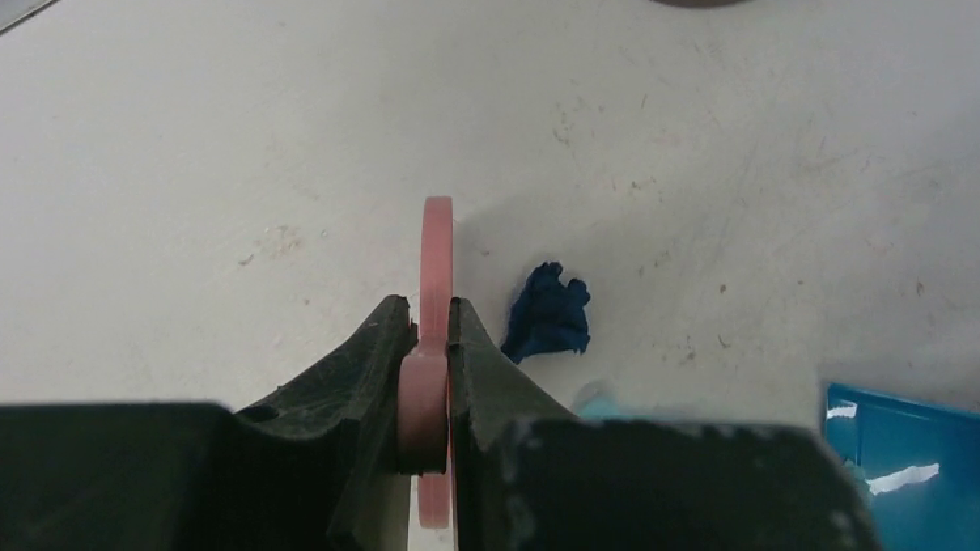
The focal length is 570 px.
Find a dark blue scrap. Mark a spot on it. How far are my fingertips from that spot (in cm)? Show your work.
Where the fingertips would meet: pixel (430, 308), depth ≈ 14.9 cm
Dark blue scrap: pixel (547, 325), depth ≈ 30.4 cm
Ahead = object depth − fingertip depth = 30.4 − 14.9 = 15.5 cm
Right of the fingertips ≈ 5.8 cm
Down from the fingertips ≈ 2.7 cm
Total distance = √(ahead² + right² + down²) = √(15.5² + 5.8² + 2.7²) = 16.8 cm
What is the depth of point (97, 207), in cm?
33.3
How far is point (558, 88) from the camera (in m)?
0.329
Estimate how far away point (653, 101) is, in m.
0.325
